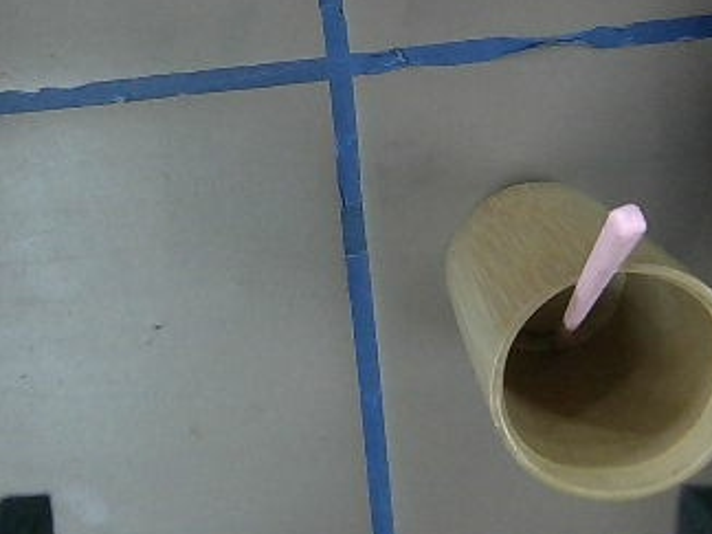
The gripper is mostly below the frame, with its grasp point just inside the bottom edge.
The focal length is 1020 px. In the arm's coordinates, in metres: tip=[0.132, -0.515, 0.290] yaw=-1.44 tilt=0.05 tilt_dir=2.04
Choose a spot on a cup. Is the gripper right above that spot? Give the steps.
Cup: at (614, 407)
Spot straight below the gripper: (343, 205)
Gap right in the image ≈ 0.101 m
Gap up in the image ≈ -0.066 m
Image right, in the arm's axes = (cos(yaw), sin(yaw)) = (cos(-1.44), sin(-1.44)) = (0.130, -0.991)
Image up, in the arm's axes = (-sin(yaw), cos(yaw)) = (0.991, 0.130)
Move = gap right * image right + gap up * image up = 0.101 * (0.130, -0.991) + (-0.066) * (0.991, 0.130) = (-0.052, -0.109) m
Target = tip + move = (0.132, -0.515) + (-0.052, -0.109) = (0.080, -0.624) m
Distance to move = sqrt((-0.052)^2 + (-0.109)^2) = 0.121 m
Lined up (within 0.02 m)? 0.121 >= 0.02, so no
